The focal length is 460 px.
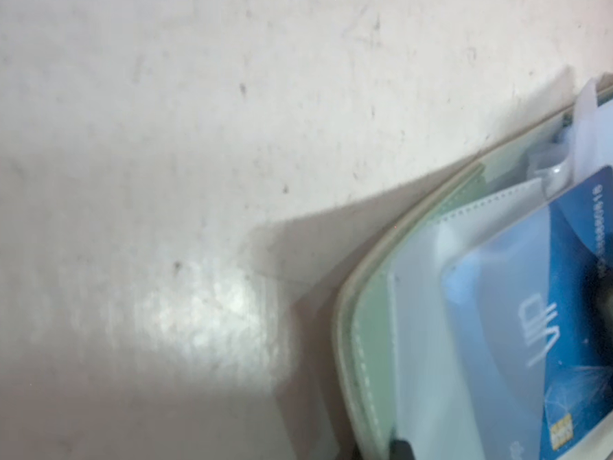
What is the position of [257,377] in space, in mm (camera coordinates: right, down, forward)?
(-8, 23, 82)

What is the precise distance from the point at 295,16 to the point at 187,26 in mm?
17

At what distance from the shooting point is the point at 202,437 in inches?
3.09

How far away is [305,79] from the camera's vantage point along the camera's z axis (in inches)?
2.94

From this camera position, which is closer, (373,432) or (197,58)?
(197,58)

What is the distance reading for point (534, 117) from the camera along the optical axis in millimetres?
117

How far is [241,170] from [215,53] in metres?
0.016

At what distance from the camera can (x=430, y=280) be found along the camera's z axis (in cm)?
9.3

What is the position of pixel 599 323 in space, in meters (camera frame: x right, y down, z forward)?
(0.084, 0.025, 0.122)

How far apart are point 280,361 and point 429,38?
64mm

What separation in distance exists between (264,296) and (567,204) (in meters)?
0.076

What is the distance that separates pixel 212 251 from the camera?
0.072 metres

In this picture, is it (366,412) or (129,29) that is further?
(366,412)

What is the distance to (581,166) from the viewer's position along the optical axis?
12.4 centimetres

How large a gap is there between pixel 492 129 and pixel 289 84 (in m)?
0.058

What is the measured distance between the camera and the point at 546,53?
114mm

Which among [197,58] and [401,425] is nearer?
[197,58]

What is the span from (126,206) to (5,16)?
0.023 meters

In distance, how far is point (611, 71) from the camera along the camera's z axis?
140 mm

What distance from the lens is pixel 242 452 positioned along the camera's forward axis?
84mm

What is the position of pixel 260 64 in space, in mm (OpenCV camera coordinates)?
(-6, -23, 70)
